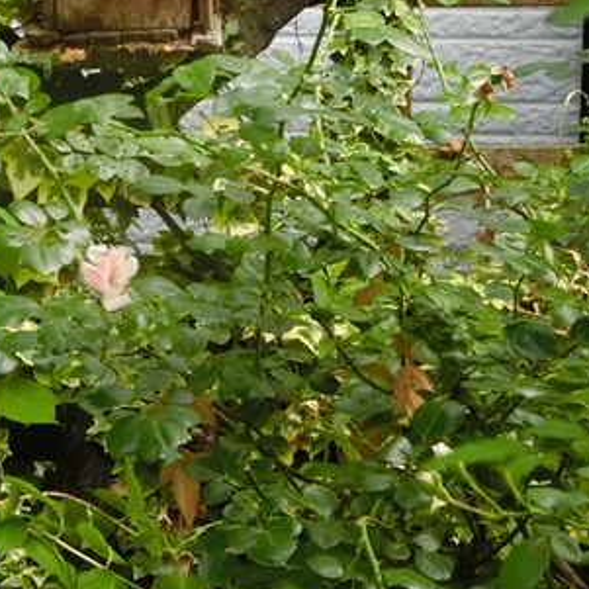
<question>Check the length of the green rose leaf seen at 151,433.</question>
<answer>0.07 meters</answer>
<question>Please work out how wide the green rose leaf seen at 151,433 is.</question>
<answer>0.04 meters</answer>
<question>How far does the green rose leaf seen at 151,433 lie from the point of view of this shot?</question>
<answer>1.92 meters</answer>
